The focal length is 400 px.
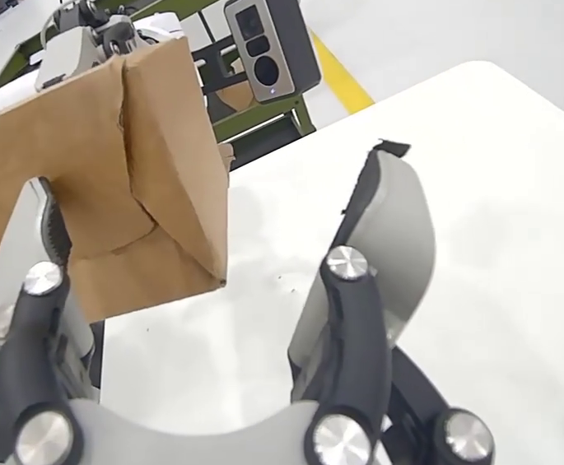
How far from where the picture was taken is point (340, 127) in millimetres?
527

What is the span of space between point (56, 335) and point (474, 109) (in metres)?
0.504

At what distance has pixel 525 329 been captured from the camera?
34.8 centimetres

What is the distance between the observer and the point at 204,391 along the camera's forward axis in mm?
412

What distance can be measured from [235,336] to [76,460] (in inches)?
15.10

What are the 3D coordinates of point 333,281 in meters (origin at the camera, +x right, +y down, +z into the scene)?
(0.011, 0.010, 0.087)

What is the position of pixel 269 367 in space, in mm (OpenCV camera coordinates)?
(-13, 129, 403)

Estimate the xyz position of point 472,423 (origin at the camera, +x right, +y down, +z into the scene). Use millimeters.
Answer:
(35, 35, 82)

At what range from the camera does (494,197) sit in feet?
1.347

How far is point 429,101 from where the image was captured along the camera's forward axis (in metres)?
0.496

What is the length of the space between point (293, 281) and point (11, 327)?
1.227 ft

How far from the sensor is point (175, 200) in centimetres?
12.7

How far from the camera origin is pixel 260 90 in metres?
0.228

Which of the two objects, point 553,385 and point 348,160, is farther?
point 348,160

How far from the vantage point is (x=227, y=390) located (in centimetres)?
40.5

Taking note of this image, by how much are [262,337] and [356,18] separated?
148.7 cm

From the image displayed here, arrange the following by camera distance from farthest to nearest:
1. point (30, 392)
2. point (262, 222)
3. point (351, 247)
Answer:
point (262, 222), point (351, 247), point (30, 392)

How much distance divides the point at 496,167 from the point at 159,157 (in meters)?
0.403

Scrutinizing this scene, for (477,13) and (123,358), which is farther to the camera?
(477,13)

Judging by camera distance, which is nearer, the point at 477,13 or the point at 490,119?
the point at 490,119

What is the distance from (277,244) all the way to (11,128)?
377 millimetres

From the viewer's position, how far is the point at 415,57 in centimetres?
129.8

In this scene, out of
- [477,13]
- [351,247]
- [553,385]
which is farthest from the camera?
[477,13]
